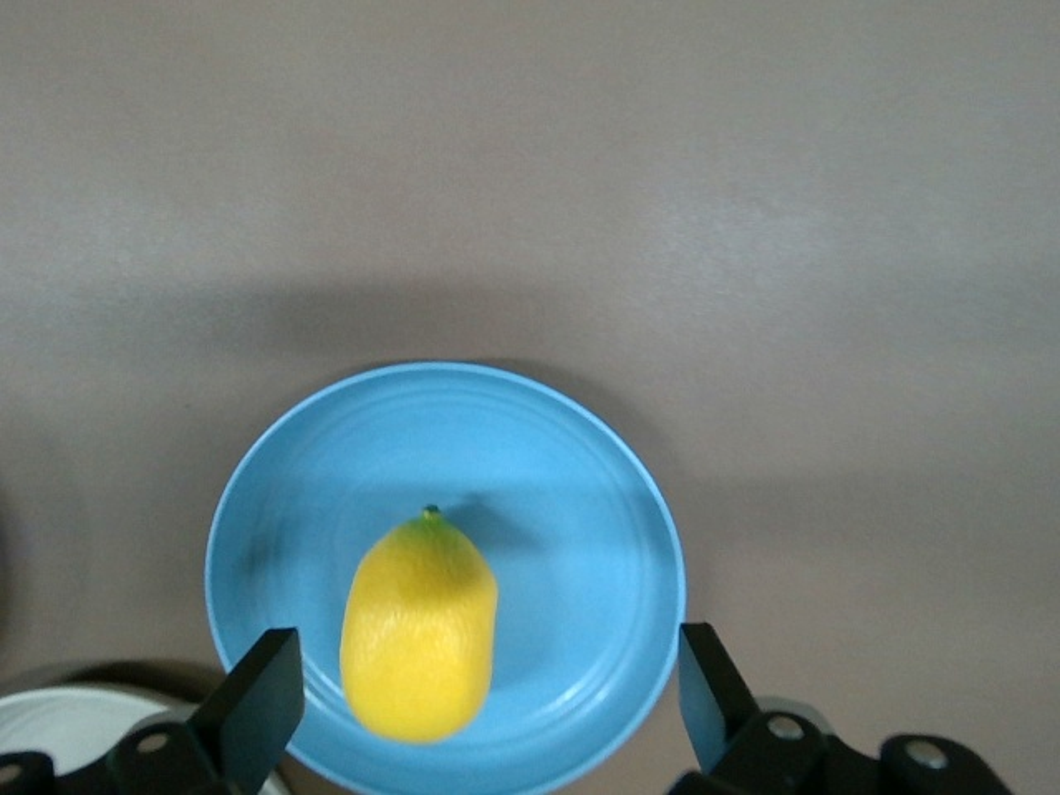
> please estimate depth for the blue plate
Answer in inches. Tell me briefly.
Roughly 11in.
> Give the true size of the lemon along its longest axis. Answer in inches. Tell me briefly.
My estimate is 3in.
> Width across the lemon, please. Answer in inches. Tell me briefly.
Looks like 2in.
